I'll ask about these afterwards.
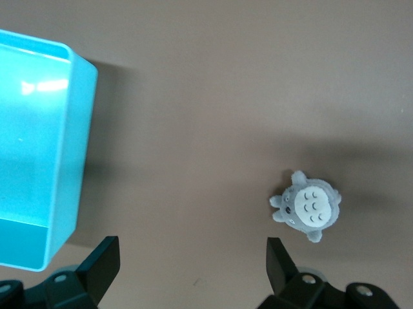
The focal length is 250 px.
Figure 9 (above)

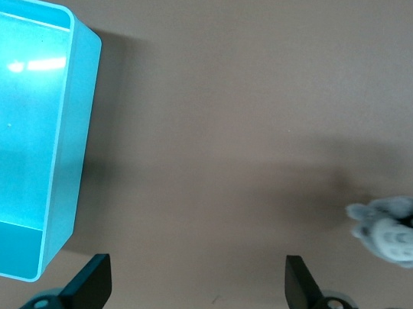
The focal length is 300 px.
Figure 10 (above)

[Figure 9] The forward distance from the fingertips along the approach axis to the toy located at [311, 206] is 22.5 cm.
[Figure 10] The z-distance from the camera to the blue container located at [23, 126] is 41.8 cm.
